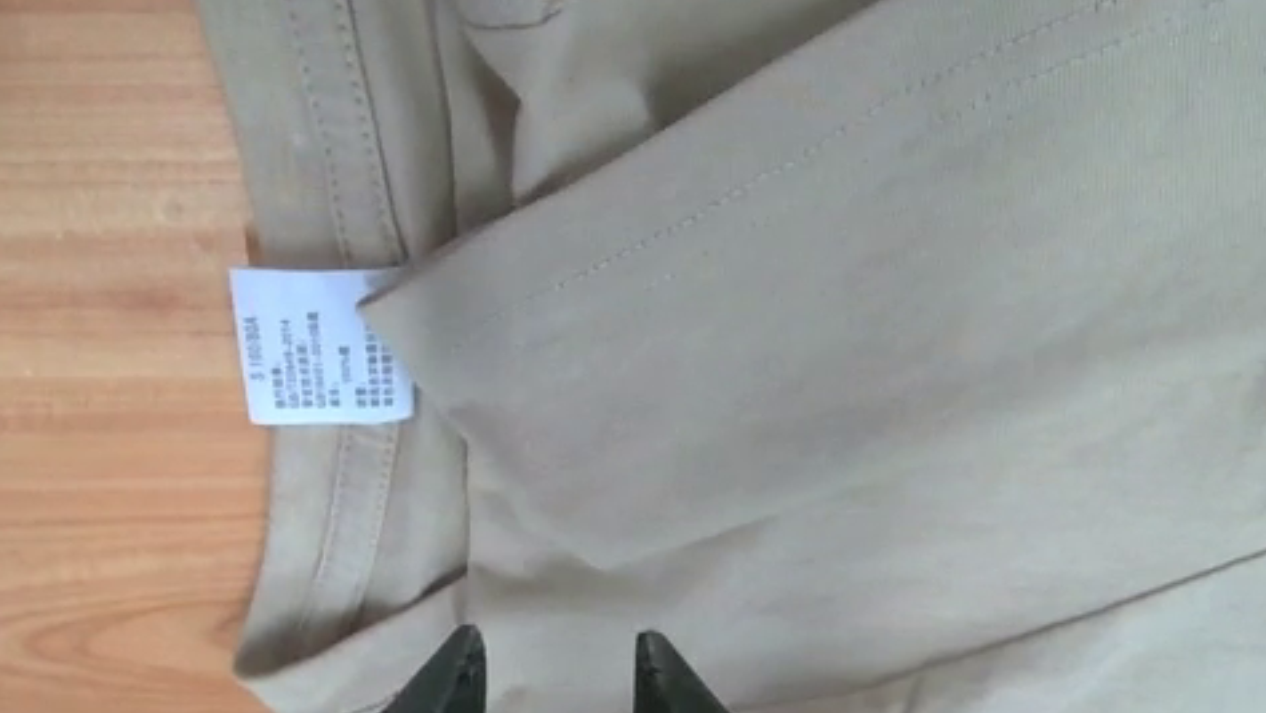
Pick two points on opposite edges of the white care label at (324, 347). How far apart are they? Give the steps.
Physical size ~ 2.5 cm
Edges: (241, 347), (385, 347)
Size in pixels = 385 - 241 = 144 px
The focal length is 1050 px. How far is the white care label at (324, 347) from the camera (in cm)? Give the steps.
Depth = focal length * physical size / size in pixels = 1050 * 2.5 / 144 = 18.2 cm
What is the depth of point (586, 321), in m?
0.19
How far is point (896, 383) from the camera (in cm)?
19.2
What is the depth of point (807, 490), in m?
0.20
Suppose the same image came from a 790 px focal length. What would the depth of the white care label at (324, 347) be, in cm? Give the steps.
Depth = focal length * physical size / size in pixels = 790 * 2.5 / 144 = 13.7 cm
